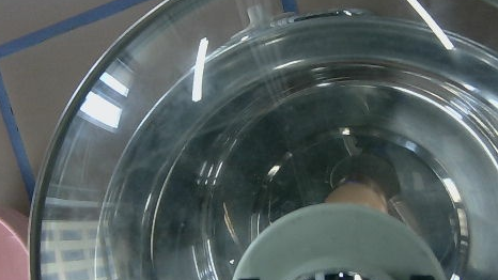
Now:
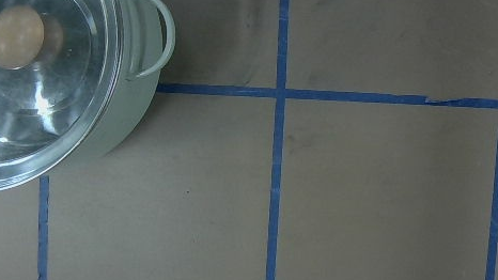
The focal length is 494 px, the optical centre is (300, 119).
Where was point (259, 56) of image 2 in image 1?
out of view
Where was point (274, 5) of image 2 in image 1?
out of view
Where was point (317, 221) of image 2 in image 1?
out of view
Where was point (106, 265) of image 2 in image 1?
out of view
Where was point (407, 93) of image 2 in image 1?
out of view
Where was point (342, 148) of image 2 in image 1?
out of view
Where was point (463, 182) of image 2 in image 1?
out of view
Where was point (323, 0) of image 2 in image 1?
out of view
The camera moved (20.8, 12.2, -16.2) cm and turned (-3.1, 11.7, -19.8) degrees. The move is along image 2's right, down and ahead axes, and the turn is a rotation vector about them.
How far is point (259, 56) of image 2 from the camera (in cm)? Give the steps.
Same point in image 1: out of view, so can't triangulate
Estimated depth ≈ 51.6 cm
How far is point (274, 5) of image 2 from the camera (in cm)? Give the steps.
Same point in image 1: out of view, so can't triangulate
Estimated depth ≈ 51.2 cm
